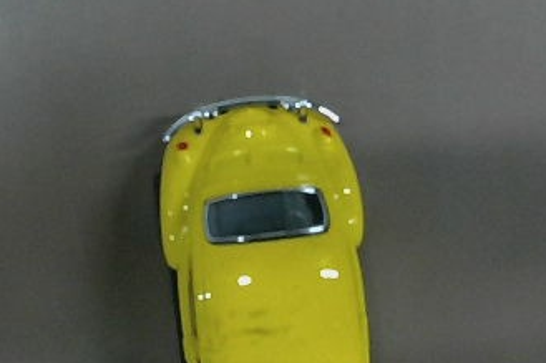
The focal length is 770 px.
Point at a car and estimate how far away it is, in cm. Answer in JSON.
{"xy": [261, 198], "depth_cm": 16.0}
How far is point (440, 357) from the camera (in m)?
0.187
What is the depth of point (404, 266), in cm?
18.4
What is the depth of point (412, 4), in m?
0.175
